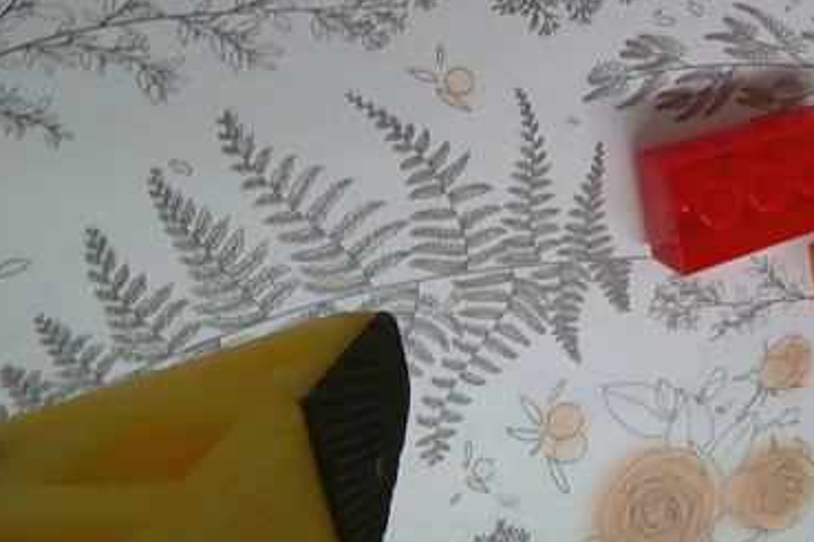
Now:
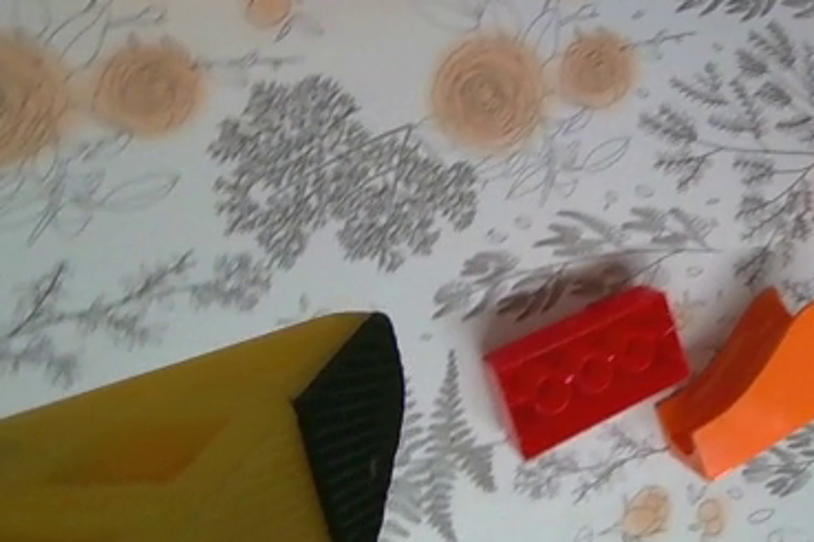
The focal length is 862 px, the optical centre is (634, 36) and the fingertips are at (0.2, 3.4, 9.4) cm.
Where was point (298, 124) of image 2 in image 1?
out of view
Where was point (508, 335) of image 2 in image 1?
[667, 135]
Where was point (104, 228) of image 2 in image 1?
out of view
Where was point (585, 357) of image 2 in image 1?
[759, 169]
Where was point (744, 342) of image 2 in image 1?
out of view
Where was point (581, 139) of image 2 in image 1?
out of view
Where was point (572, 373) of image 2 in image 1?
[743, 185]
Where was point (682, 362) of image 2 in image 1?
out of view
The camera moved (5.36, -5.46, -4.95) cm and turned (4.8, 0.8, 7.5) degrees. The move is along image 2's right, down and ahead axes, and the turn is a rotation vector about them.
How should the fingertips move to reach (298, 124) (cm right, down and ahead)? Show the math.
Same point in image 1: out of view, so can't triangulate
Depth by eye ≈ 27.6 cm
Right of the camera = (x − centre x) × depth ÷ focal length = (298 − 634) × 27.6 ÷ 862 = -10.8 cm
Down from the camera = (y − centre y) × depth ÷ focal length = (124 − 36) × 27.6 ÷ 862 = 2.8 cm
From the fingertips = (right, down, depth) − fingertips = (-10.8, 2.8, 27.6) − (0.2, 3.4, 9.4) = (-11.0, -0.6, 18.2) cm
Between the fingers? no
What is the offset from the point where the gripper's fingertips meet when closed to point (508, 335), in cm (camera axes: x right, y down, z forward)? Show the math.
Same point in image 1: (667, 135)
Lens distortion: small
Corrected for the turn = (667, 135) rotated by (-4.8, -0.8, -7.5) degrees = (673, 204)
Disparity in x = 673 − 508 = 165 px
Pixels from centre = 673 − 634 = 39 px
Depth = (focal length × move right − pixels from centre × move ahead) ÷ disparity = (862 × 5.36 − 39 × (-4.95)) ÷ 165 = (4620.32 − (-193.05)) ÷ 165 = 4813.37 ÷ 165 = 29.2 cm
Right of the camera = (x − centre x) × depth ÷ focal length = (508 − 634) × 29.2 ÷ 862 = -4.3 cm
Down from the camera = (y − centre y) × depth ÷ focal length = (335 − 36) × 29.2 ÷ 862 = 10.1 cm
From the fingertips = (right, down, depth) − fingertips = (-4.3, 10.1, 29.2) − (0.2, 3.4, 9.4) = (-4.5, 6.7, 19.8) cm
Between the fingers? no
